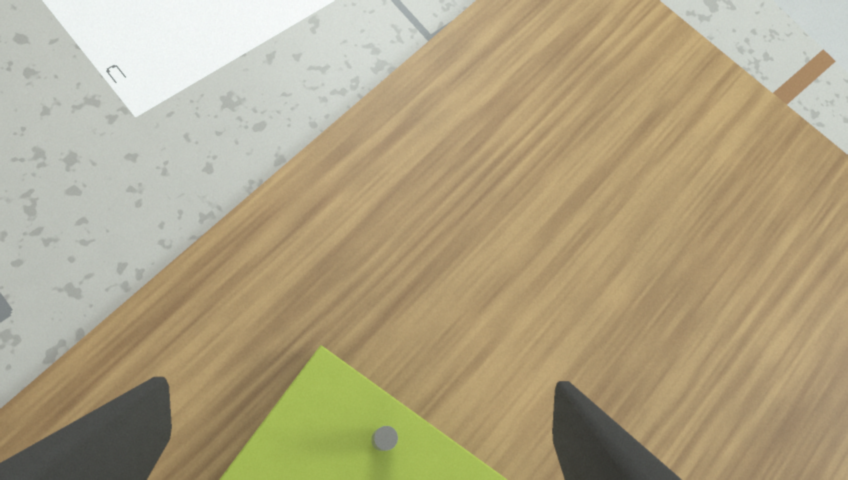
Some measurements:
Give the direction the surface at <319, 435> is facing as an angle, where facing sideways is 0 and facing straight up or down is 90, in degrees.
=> 90°
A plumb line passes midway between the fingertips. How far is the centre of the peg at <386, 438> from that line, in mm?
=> 10 mm
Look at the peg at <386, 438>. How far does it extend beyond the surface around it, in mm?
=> 12 mm
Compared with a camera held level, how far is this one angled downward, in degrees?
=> 70°
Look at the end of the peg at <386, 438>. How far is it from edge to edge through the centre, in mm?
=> 6 mm
